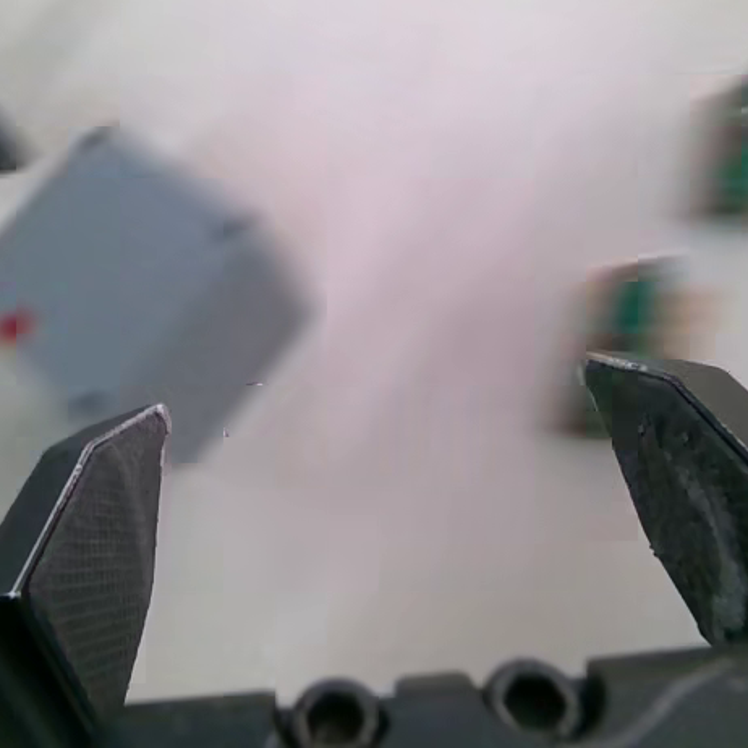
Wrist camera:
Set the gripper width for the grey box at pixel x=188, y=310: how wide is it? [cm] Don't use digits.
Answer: eight centimetres
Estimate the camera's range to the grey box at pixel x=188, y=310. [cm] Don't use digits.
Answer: sixteen centimetres
